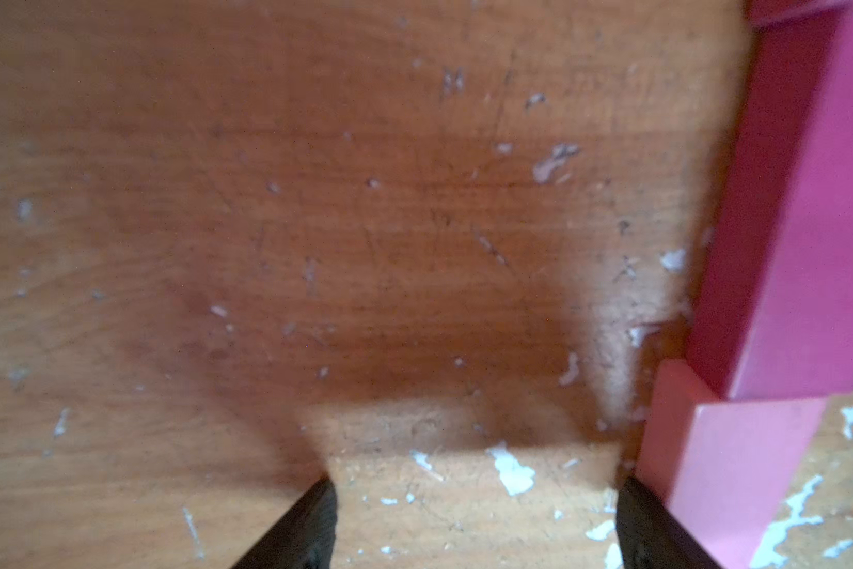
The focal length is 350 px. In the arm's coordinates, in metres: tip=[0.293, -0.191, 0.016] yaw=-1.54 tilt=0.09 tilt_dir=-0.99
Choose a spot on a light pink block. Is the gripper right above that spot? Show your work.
Light pink block: at (726, 462)
Spot straight below the gripper: (475, 491)
Offset right in the picture ~ 0.055 m
Offset up in the picture ~ 0.022 m
Picture right, in the arm's axes = (cos(yaw), sin(yaw)) = (cos(-1.54), sin(-1.54)) = (0.031, -1.000)
Picture up, in the arm's axes = (-sin(yaw), cos(yaw)) = (1.000, 0.031)
Move = offset right * picture right + offset up * picture up = 0.055 * (0.031, -1.000) + 0.022 * (1.000, 0.031) = (0.024, -0.054) m
New position = tip + move = (0.293, -0.191) + (0.024, -0.054) = (0.317, -0.245) m
Length of the move = sqrt(0.024**2 + (-0.054)**2) = 0.059 m
Lined up (within 0.02 m)? 0.059 >= 0.02, so no
